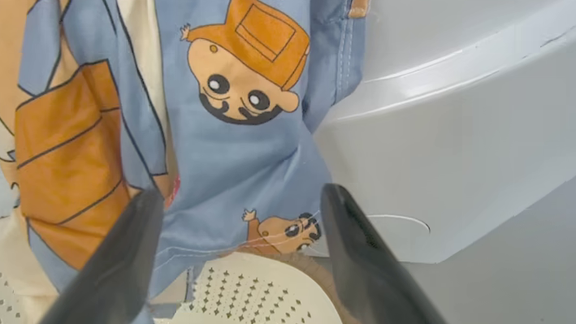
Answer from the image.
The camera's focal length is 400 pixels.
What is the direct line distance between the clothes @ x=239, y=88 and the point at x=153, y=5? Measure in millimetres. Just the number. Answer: 47
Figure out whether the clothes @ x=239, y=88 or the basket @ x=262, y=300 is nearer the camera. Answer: clothes
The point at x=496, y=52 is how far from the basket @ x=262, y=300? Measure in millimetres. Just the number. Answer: 264
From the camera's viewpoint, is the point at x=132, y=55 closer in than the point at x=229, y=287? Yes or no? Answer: yes
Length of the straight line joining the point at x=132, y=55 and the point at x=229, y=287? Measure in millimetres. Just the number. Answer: 246
